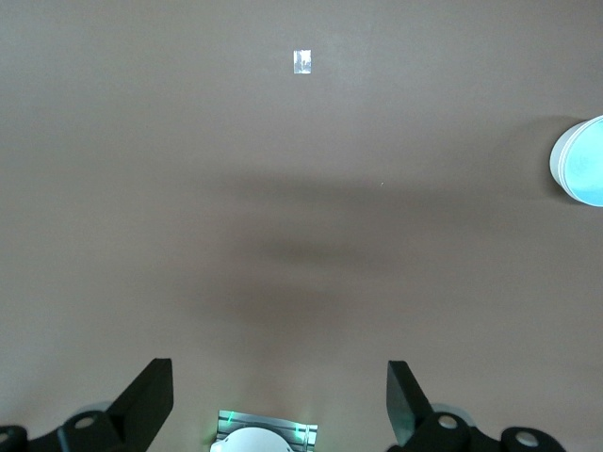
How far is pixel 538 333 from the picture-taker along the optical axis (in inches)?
24.09

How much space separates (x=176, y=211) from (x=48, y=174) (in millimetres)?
219

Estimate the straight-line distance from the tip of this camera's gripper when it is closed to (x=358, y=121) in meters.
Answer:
0.432

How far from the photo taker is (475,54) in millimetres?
486

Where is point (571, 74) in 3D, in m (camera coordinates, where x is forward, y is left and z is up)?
(0.484, -0.357, 0.208)

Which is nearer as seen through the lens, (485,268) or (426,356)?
(485,268)

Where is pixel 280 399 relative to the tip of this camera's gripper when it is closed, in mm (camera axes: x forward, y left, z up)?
(539, 36, -266)

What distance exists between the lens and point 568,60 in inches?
18.87

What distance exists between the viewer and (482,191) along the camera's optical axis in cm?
54.3

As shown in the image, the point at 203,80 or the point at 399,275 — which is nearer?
the point at 203,80

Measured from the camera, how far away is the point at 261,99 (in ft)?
1.729

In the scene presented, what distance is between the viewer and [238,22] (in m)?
0.497

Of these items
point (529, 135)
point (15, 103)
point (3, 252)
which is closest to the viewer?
point (529, 135)

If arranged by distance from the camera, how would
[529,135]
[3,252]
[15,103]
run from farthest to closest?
1. [3,252]
2. [15,103]
3. [529,135]

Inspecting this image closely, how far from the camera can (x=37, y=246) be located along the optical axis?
0.637 metres

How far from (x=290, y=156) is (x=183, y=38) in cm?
22.3

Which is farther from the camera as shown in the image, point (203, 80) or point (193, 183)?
point (193, 183)

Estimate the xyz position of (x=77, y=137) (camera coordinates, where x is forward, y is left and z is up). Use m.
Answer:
(0.568, 0.356, 0.145)

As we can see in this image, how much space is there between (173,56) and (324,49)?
0.706 ft

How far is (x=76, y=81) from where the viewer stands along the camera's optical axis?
0.540 metres

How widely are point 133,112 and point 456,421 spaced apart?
1.920 feet

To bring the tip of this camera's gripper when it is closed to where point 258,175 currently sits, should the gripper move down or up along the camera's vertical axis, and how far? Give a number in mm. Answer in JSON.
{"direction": "up", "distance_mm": 146}

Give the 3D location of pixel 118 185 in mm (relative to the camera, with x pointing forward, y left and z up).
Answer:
(588, 301, 71)

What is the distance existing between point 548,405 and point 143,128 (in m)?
0.842

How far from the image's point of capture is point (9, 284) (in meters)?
0.669

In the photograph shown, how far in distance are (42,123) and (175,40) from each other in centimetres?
25.4

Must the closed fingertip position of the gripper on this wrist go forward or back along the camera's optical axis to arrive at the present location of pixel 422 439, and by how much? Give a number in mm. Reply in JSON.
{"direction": "back", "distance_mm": 67}
